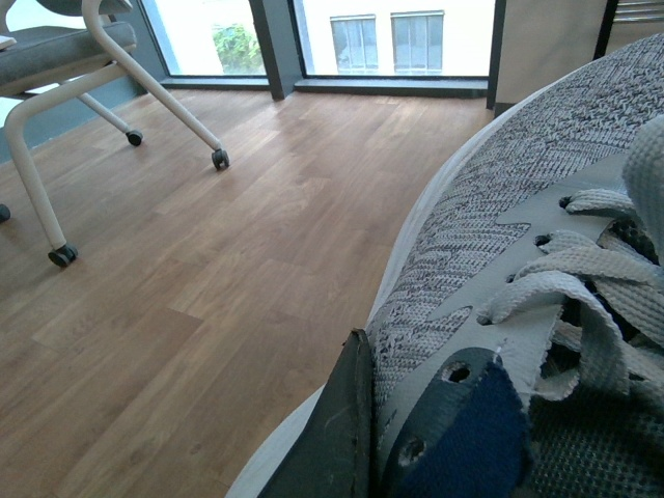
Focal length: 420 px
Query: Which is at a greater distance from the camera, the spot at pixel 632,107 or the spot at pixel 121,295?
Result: As for the spot at pixel 632,107 and the spot at pixel 121,295, the farther away is the spot at pixel 121,295.
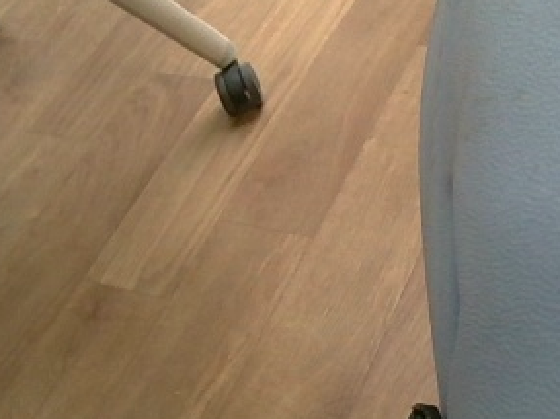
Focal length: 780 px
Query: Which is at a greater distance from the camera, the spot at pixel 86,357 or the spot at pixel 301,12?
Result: As for the spot at pixel 86,357 and the spot at pixel 301,12, the farther away is the spot at pixel 301,12.
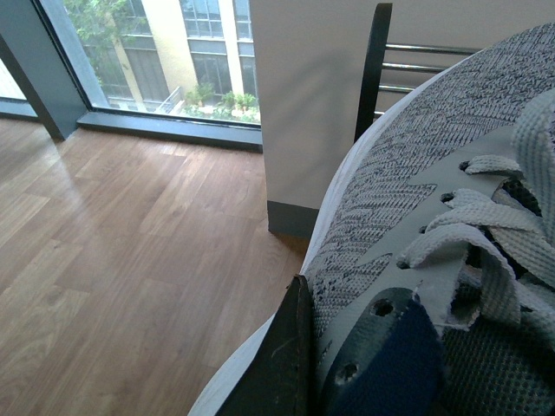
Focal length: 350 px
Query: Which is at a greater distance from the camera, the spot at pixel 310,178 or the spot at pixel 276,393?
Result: As for the spot at pixel 310,178 and the spot at pixel 276,393, the farther away is the spot at pixel 310,178.
